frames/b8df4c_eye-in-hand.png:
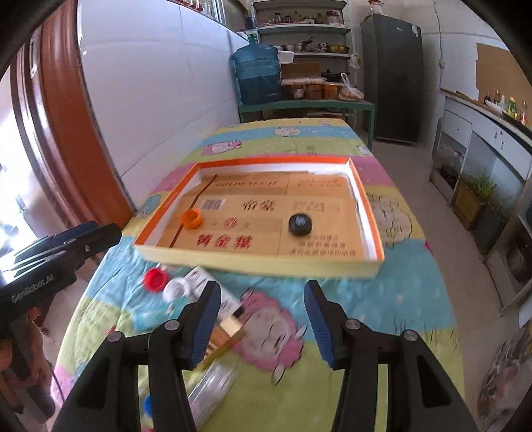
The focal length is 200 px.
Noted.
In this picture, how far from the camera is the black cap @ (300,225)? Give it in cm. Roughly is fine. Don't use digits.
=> twenty-four centimetres
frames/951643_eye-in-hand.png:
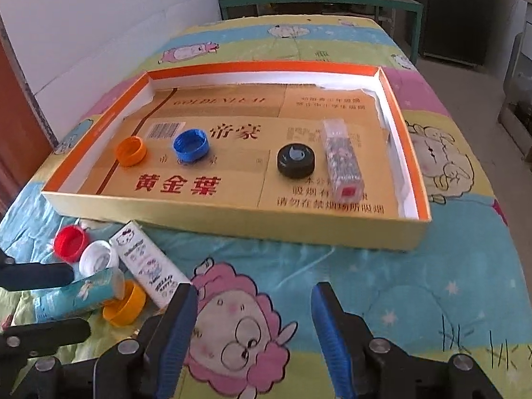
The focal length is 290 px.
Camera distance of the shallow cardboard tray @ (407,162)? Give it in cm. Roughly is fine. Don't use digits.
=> nineteen centimetres
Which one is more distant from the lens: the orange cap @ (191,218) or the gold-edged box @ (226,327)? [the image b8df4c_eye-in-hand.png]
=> the orange cap
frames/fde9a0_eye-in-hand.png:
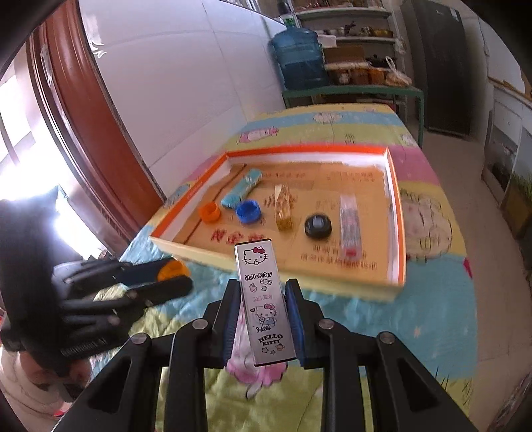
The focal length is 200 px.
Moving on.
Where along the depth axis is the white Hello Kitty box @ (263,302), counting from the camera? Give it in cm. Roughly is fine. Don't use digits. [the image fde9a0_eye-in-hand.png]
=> eleven centimetres
